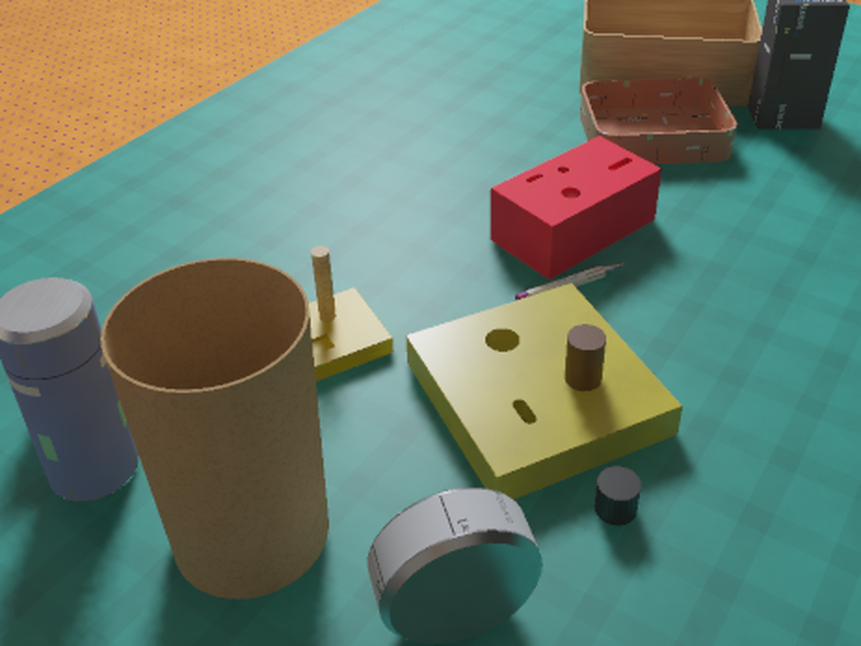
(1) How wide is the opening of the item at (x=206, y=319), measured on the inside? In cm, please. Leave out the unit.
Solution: 9
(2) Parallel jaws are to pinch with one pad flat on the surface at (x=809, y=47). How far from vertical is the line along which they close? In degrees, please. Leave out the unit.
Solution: 90
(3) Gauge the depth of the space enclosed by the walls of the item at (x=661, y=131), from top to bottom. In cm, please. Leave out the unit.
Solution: 3
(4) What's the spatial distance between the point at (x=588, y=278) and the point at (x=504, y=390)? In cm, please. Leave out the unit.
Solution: 15
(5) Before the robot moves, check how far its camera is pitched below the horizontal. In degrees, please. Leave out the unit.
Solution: 41
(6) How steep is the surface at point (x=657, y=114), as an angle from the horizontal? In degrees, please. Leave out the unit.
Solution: 2
